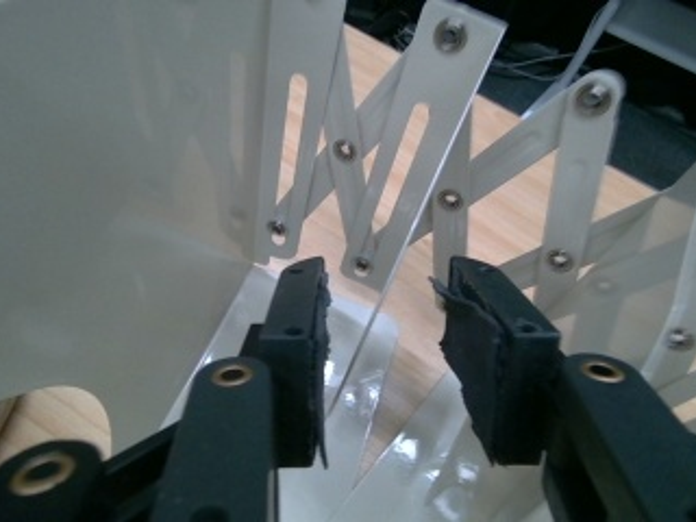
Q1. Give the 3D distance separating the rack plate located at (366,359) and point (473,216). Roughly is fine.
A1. 13 cm

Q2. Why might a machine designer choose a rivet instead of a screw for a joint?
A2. A rivet makes a lasting joint that won't unscrew itself when the machine vibrates.

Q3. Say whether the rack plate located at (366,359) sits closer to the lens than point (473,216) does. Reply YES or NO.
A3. YES

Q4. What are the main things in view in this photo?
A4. Black gripper jaws, pale riveted crisscross strips, pale panels, a wooden surface and some cables

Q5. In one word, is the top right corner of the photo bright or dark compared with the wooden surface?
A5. Dark

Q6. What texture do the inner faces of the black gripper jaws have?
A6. Rough, with ragged edges

